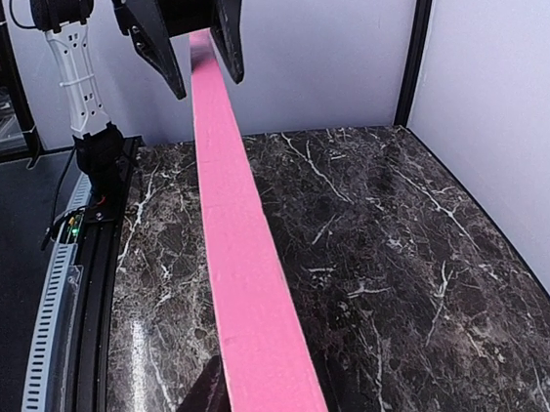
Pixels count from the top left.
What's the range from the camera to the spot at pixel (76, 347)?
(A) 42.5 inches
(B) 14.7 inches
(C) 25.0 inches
(B)
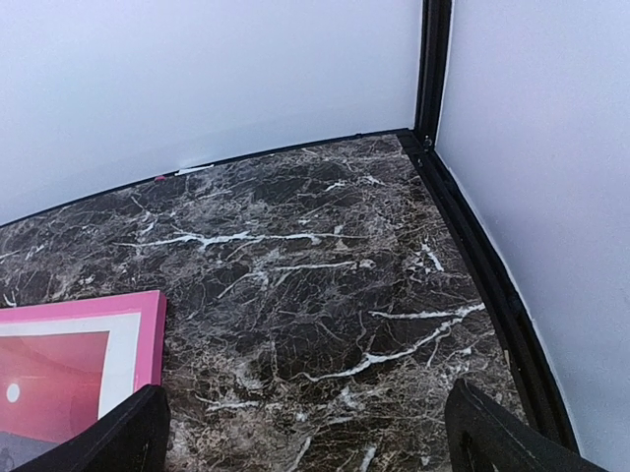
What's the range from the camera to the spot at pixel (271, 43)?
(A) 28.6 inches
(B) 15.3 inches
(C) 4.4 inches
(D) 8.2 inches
(B)
